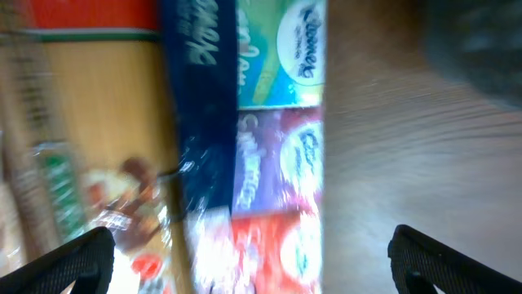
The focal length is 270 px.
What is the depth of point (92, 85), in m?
0.130
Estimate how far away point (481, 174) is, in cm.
22.8
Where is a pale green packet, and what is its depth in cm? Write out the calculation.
Position in the image: (281, 24)
Edges: (239, 54), (325, 54)
Size in the image = 325 - 239 = 86 px
Actual size: about 3.9 cm
Depth = focal length * actual size / size in the image = 270 * 3.9 / 86 = 12.2 cm
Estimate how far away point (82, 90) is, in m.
0.130
